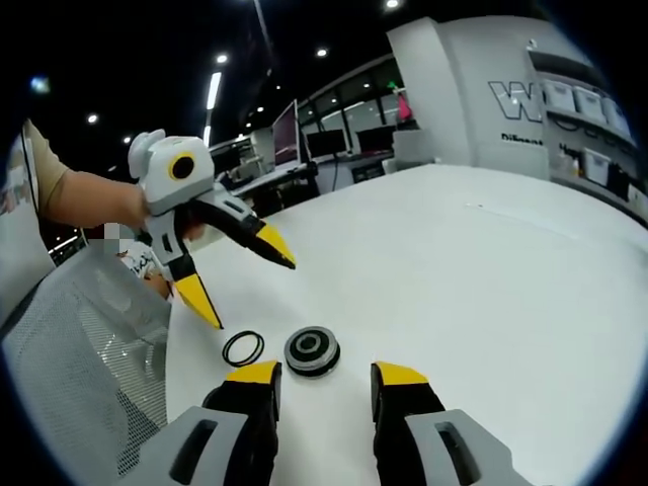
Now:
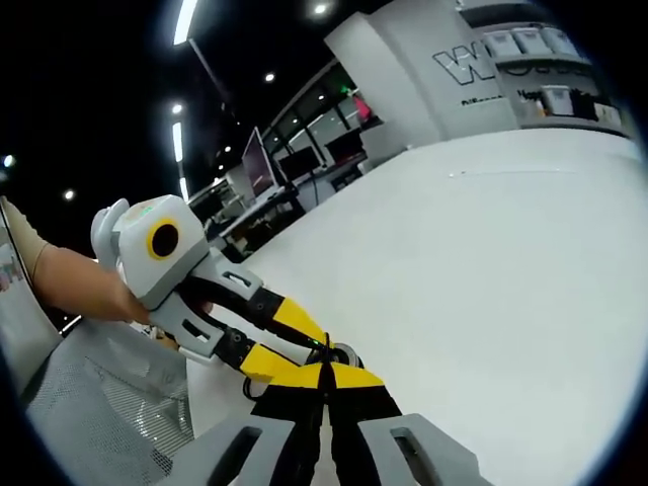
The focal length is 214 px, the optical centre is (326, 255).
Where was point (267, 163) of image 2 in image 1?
[297, 137]
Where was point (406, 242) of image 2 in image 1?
[407, 254]
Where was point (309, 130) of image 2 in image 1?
[345, 113]
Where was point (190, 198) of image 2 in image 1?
[211, 147]
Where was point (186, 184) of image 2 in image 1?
[210, 133]
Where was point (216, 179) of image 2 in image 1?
[240, 135]
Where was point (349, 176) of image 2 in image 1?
[371, 169]
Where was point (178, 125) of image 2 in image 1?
[218, 74]
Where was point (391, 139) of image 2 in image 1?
[422, 147]
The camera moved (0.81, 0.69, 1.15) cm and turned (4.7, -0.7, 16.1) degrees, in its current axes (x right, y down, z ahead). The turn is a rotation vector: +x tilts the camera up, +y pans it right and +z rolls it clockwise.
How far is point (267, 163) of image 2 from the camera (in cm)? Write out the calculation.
Match in image 1: (297, 137)
Lens distortion: too large to triangulate
Depth: about 63.2 cm
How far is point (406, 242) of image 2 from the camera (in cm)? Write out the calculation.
Match in image 1: (407, 254)
Lens distortion: small
Corrected for the turn = (407, 254) rotated by (-4.7, 0.7, -16.1) degrees = (409, 248)
Shift in y = 248 - 242 = 6 px, too small to triangulate
Depth: about 25.3 cm
